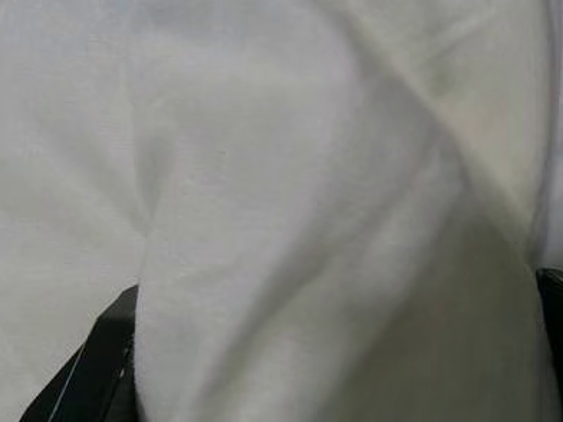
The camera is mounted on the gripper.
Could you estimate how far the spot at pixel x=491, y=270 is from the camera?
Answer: 8.5 cm.
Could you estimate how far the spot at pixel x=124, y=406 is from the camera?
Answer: 7.5 cm.
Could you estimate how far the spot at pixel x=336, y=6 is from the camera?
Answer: 9.6 cm.
